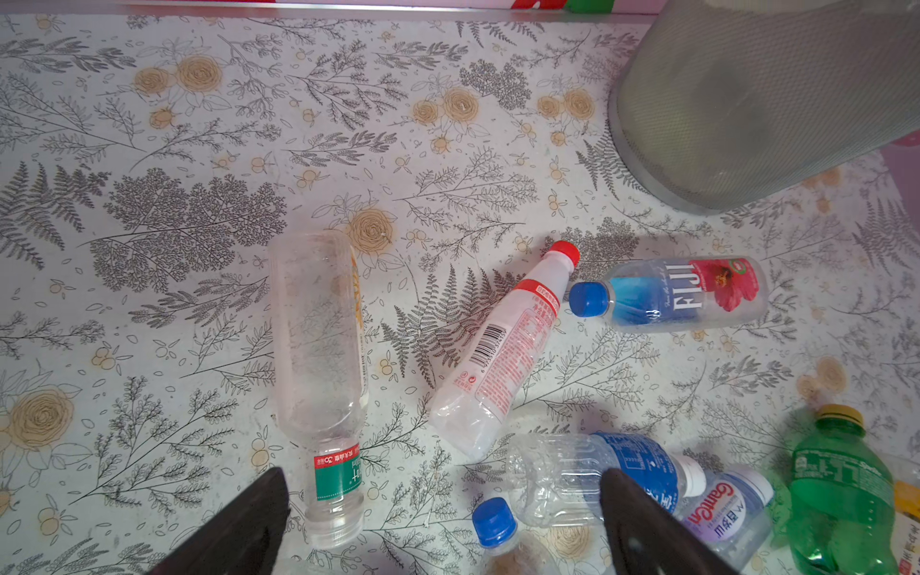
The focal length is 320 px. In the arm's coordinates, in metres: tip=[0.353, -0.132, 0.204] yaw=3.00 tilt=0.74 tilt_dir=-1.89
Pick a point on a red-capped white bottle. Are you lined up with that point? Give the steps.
Red-capped white bottle: at (474, 396)
Spot straight below the gripper: (413, 421)
Error right in the picture ≈ 0.040 m
Error up in the picture ≈ 0.020 m
Picture right, in the arm's axes = (cos(yaw), sin(yaw)) = (cos(3.00), sin(3.00)) = (-0.990, 0.141)
Picture up, in the arm's axes = (-sin(yaw), cos(yaw)) = (-0.141, -0.990)
Move = error right * picture right + error up * picture up = 0.040 * (-0.990, 0.141) + 0.020 * (-0.141, -0.990) = (-0.042, -0.014) m
Goal = tip + move = (0.353, -0.132) + (-0.042, -0.014) = (0.311, -0.146) m
Length of the move = sqrt((-0.042)^2 + (-0.014)^2) = 0.044 m
Lined up (within 0.02 m)? 0.044 >= 0.02, so no
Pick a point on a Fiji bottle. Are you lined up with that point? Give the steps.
Fiji bottle: at (669, 294)
Spot straight below the gripper: (413, 421)
Error right in the picture ≈ 0.209 m
Error up in the picture ≈ 0.098 m
Picture right, in the arm's axes = (cos(yaw), sin(yaw)) = (cos(3.00), sin(3.00)) = (-0.990, 0.141)
Picture up, in the arm's axes = (-sin(yaw), cos(yaw)) = (-0.141, -0.990)
Move = error right * picture right + error up * picture up = 0.209 * (-0.990, 0.141) + 0.098 * (-0.141, -0.990) = (-0.221, -0.068) m
Goal = tip + move = (0.353, -0.132) + (-0.221, -0.068) = (0.132, -0.200) m
Length of the move = sqrt((-0.221)^2 + (-0.068)^2) = 0.231 m
Lined up (within 0.02 m)? 0.231 >= 0.02, so no
